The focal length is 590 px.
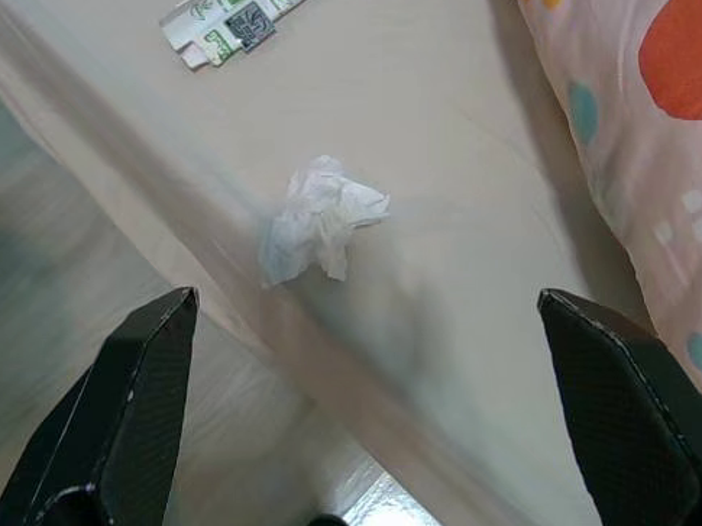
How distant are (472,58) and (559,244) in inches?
4.80

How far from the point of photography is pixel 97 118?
382 millimetres

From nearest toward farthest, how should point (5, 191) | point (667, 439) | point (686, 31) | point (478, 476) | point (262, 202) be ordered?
point (667, 439) < point (686, 31) < point (478, 476) < point (262, 202) < point (5, 191)

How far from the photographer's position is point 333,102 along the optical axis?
0.347 metres

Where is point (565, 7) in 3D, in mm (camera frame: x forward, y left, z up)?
(269, -97, 116)

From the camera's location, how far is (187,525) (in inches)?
26.82

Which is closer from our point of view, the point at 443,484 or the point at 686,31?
the point at 686,31

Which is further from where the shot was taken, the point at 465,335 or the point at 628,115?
the point at 465,335

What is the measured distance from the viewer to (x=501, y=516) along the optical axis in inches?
11.36

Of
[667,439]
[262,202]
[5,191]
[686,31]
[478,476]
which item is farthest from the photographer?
[5,191]

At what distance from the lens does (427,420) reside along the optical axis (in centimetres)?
30.1

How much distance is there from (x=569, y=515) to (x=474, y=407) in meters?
0.059

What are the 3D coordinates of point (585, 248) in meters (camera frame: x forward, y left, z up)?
(0.321, -0.123, 0.008)

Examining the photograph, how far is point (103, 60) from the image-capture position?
1.194 ft

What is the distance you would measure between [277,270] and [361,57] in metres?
0.144

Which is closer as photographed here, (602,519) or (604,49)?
(602,519)

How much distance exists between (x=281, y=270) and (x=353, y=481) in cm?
45.4

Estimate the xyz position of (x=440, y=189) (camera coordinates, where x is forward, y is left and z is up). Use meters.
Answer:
(0.329, -0.049, 0.041)

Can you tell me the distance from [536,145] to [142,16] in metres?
0.259

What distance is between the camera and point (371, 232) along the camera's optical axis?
31.6 centimetres

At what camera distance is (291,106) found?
0.347m

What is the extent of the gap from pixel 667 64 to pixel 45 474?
24.0cm

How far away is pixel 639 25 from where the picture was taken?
0.772 ft
